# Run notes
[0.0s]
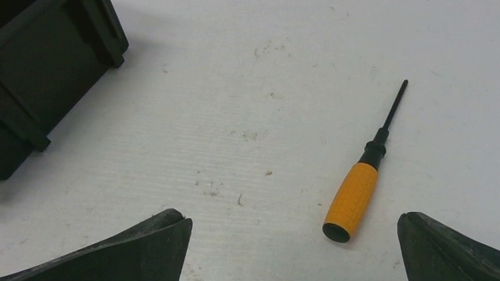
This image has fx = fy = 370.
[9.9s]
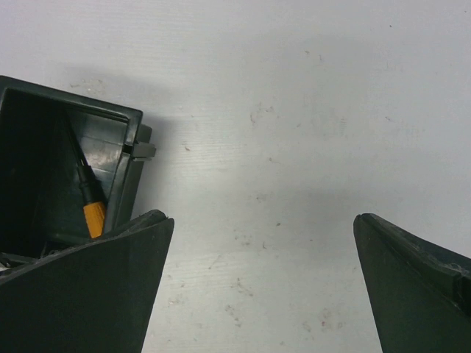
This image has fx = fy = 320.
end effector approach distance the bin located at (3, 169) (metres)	0.103
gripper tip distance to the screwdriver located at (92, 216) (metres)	0.252
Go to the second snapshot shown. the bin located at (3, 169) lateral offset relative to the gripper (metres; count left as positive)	0.232
